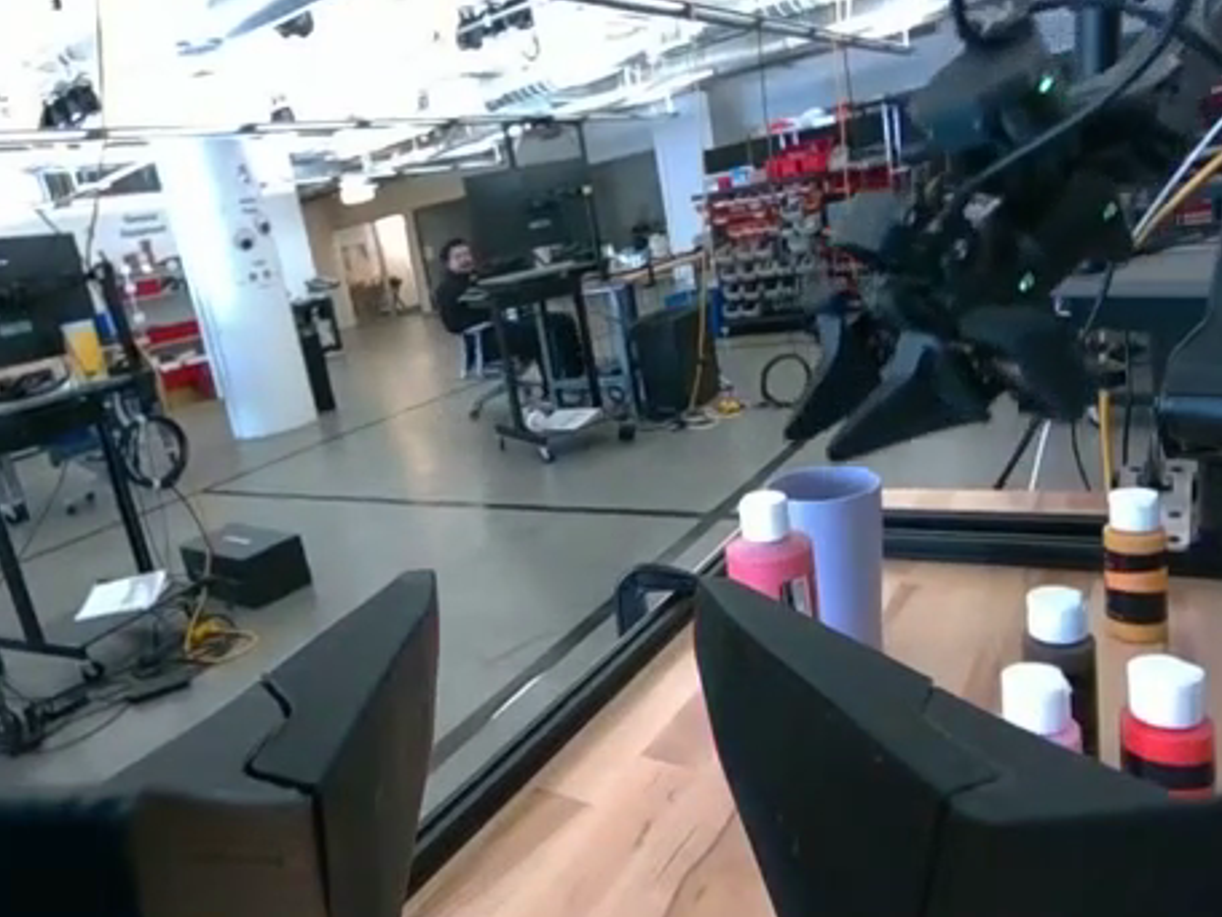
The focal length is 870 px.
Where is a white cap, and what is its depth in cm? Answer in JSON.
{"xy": [1164, 679], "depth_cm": 37.2}
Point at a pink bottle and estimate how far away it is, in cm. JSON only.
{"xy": [770, 556], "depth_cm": 48.6}
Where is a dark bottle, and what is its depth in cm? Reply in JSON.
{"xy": [1057, 623], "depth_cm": 44.3}
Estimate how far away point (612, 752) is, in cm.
52.4
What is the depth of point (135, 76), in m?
4.531
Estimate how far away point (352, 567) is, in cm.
322.1
